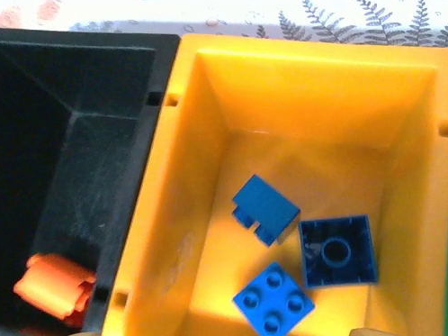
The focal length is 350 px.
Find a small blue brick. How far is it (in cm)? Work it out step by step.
Position in the image: (336, 244)
Edge pixels: (302, 255), (372, 248)
Size in the image = √((372 − 302)² + (255 − 248)²) = 70 px
Physical size ≈ 3.1 cm
Depth = focal length × physical size / size in the image = 350 × 3.1 / 70 = 15.5 cm
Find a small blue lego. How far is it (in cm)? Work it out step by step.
Position in the image: (273, 304)
Edge pixels: (253, 281), (293, 326)
Size in the image = √((293 − 253)² + (326 − 281)²) = 60 px
Physical size ≈ 3.0 cm
Depth = focal length × physical size / size in the image = 350 × 3.0 / 60 = 17.5 cm
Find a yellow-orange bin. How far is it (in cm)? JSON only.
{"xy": [349, 128], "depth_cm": 19.0}
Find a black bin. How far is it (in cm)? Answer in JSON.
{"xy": [41, 161], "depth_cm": 24.0}
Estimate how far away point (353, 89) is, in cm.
15.8
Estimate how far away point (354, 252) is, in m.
0.16
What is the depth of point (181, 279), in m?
0.19
